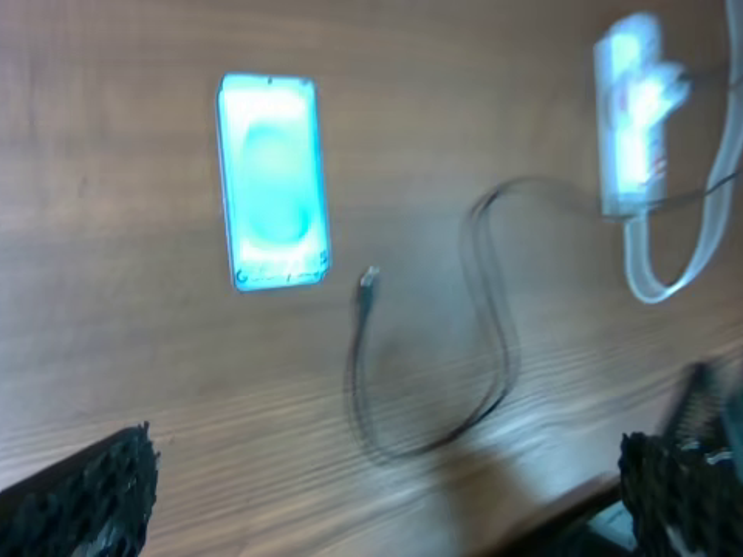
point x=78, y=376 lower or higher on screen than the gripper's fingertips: higher
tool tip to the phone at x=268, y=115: 32.2 centimeters
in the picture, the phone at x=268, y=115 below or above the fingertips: above
